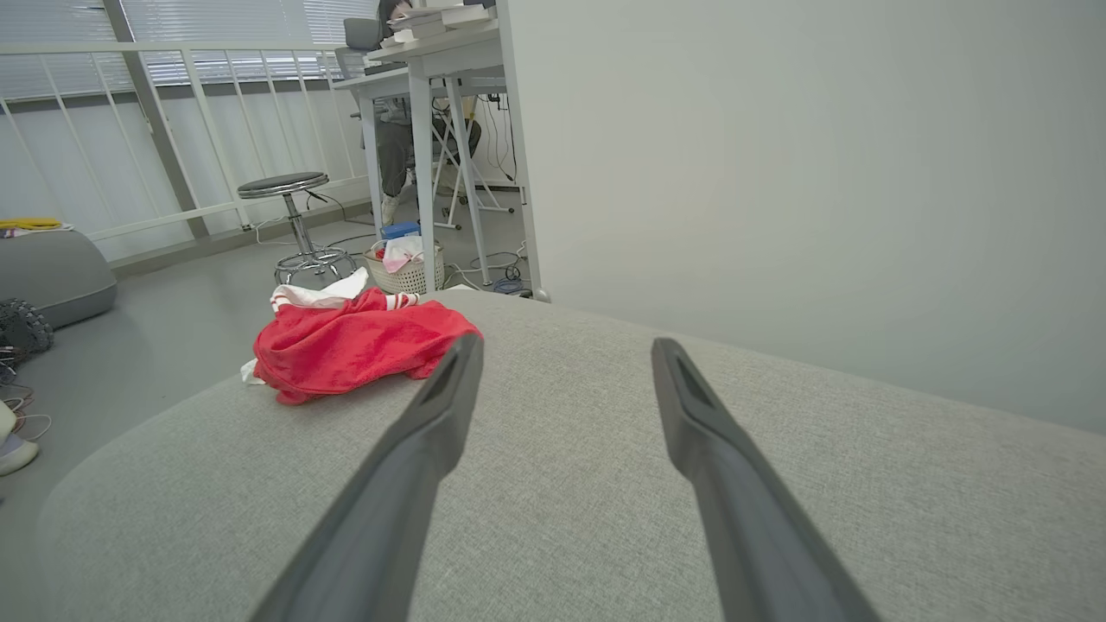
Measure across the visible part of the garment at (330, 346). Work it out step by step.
True size ≈ 19.0 cm
Edge pixels: (258, 361), (466, 319)
Size in the image = √((466 − 258)² + (361 − 319)²) = 212 px
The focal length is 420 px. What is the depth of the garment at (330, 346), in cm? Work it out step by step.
Depth = focal length × true size ÷ size in the image = 420 × 19.0 ÷ 212 = 37.6 cm
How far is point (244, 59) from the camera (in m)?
2.388
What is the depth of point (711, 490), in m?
0.072
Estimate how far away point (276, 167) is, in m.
2.668
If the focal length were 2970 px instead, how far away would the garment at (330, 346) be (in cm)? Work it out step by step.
Depth = focal length × true size ÷ size in the image = 2970 × 19.0 ÷ 212 = 266.2 cm
